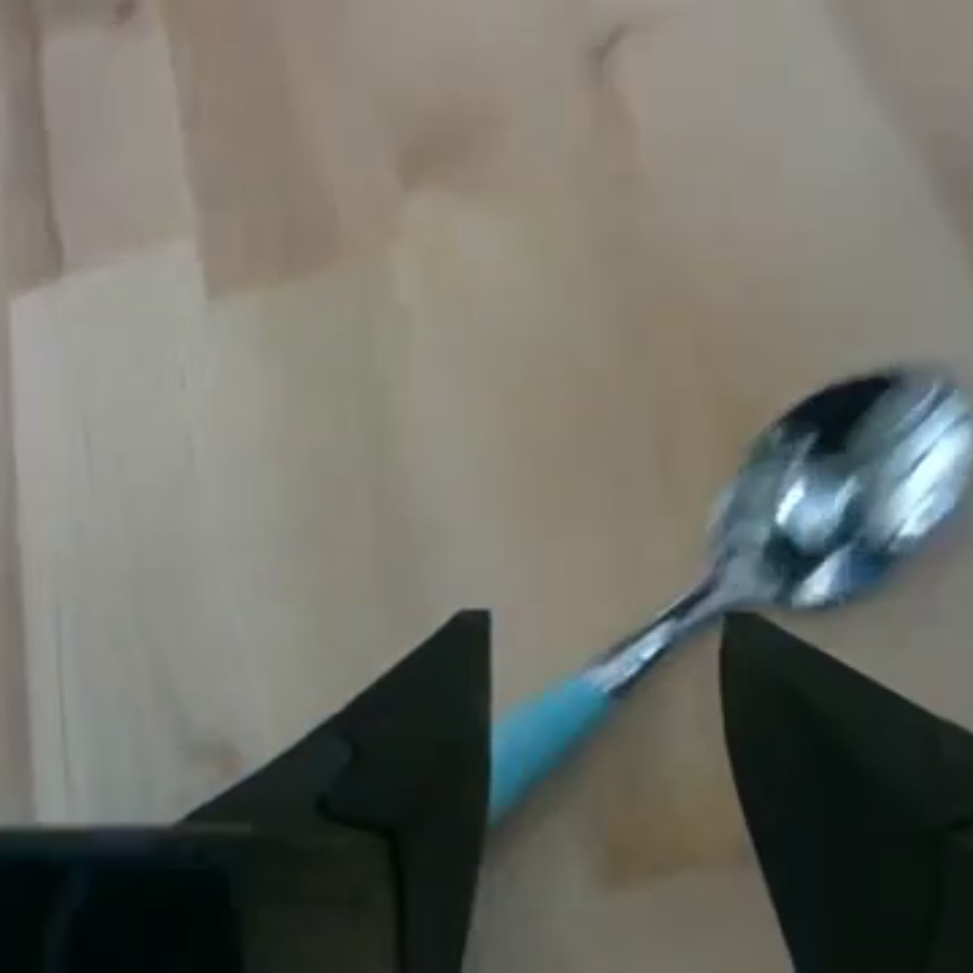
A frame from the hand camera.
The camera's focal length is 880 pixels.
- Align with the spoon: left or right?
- Right.
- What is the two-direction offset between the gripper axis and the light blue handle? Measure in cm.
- About 0.8cm left and 2.1cm down.
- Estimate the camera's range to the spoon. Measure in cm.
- It's 13.1cm away.
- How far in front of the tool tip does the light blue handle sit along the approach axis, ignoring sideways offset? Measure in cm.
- About 1.3cm along the axis.
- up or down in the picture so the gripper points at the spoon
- Up.
